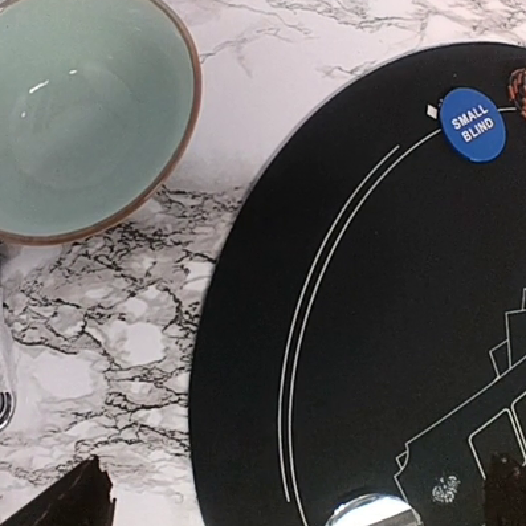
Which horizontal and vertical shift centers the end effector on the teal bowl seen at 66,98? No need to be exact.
left by 0.11 m; up by 0.08 m
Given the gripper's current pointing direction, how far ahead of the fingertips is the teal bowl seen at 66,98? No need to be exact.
0.14 m
